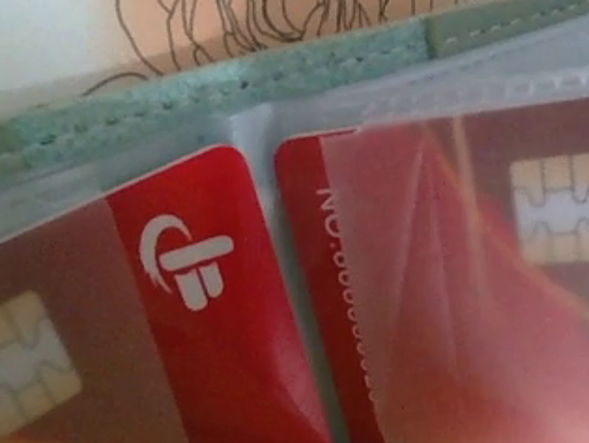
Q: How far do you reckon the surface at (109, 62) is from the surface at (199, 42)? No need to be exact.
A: I get 1 cm.
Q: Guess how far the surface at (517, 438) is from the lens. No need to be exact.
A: Approximately 8 cm.
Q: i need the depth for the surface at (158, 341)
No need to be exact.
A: It's about 7 cm away.
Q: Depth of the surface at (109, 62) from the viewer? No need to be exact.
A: Roughly 7 cm from the viewpoint.
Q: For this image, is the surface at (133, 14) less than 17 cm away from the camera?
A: yep
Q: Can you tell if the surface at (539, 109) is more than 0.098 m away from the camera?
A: nope
